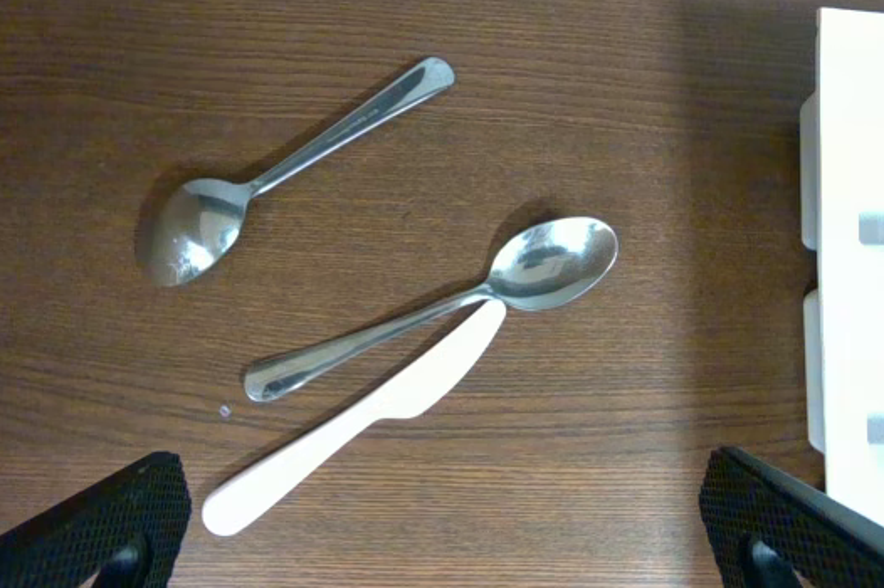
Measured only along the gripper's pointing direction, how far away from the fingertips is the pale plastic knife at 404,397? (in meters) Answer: Roughly 0.148 meters.
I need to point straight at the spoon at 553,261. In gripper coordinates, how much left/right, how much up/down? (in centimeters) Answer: Right by 5.4 centimeters and down by 3.8 centimeters.
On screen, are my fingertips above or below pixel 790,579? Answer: Above.
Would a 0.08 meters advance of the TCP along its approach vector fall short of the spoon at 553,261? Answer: Yes.
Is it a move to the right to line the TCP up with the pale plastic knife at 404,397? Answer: No.
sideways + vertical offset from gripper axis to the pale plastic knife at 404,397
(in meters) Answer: Left by 0.022 meters and down by 0.095 meters.
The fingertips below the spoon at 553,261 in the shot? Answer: Yes.
